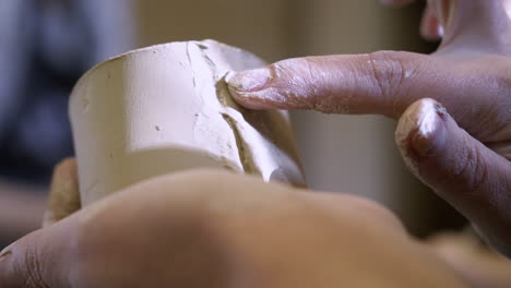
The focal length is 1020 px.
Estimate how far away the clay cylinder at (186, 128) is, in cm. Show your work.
Opposite edges: (69, 120), (289, 121)
Physical size ≈ 6.1 cm
Size in the image = sqrt((289 - 69)^2 + (121 - 120)^2) = 220 px
Distance = focal length * physical size / size in the image = 1020 * 6.1 / 220 = 28.3 cm
